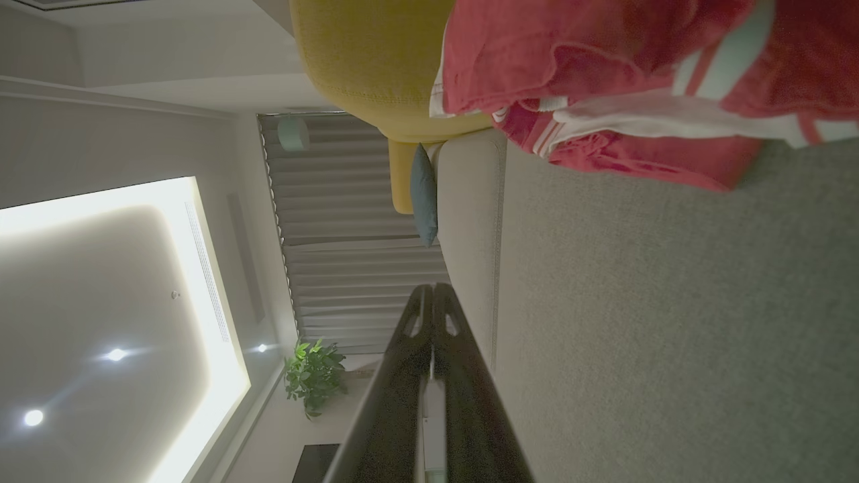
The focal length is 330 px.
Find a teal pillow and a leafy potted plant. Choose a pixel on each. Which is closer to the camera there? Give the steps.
Teal pillow: at (421, 186), depth ≈ 177.0 cm
Leafy potted plant: at (314, 367), depth ≈ 356.0 cm
Depths: 177.0 < 356.0
Closer: teal pillow
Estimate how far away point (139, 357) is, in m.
2.314
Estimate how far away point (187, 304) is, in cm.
284.4
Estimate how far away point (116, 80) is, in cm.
159.4
